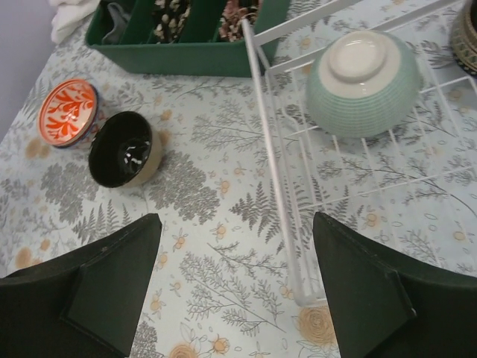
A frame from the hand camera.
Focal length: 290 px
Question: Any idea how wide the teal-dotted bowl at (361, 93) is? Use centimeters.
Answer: 10.0 cm

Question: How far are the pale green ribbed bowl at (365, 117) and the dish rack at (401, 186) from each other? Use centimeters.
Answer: 9.3 cm

